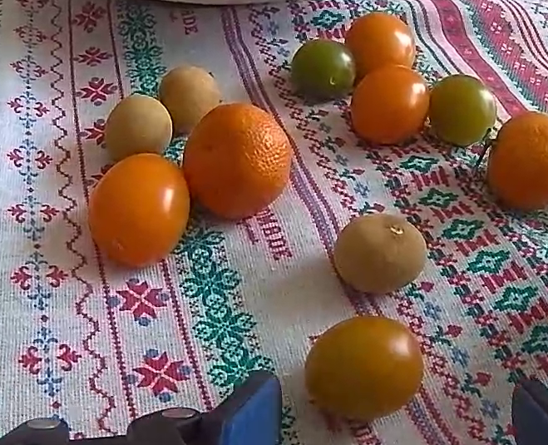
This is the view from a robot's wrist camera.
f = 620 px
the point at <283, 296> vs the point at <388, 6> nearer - The point at <283, 296>
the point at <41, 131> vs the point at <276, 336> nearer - The point at <276, 336>
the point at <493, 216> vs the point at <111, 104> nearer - The point at <493, 216>
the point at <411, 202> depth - 22.8cm
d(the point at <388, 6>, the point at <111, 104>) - 14.9cm
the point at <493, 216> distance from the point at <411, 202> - 3.1cm
